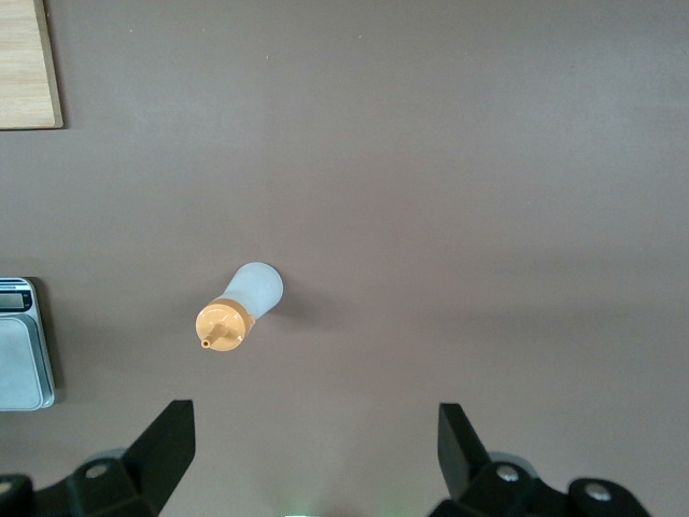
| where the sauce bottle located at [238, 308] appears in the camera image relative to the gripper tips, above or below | Above |
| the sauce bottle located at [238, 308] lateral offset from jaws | Left 100 millimeters |
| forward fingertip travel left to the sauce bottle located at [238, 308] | 270 millimeters |
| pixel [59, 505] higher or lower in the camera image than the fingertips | Lower |
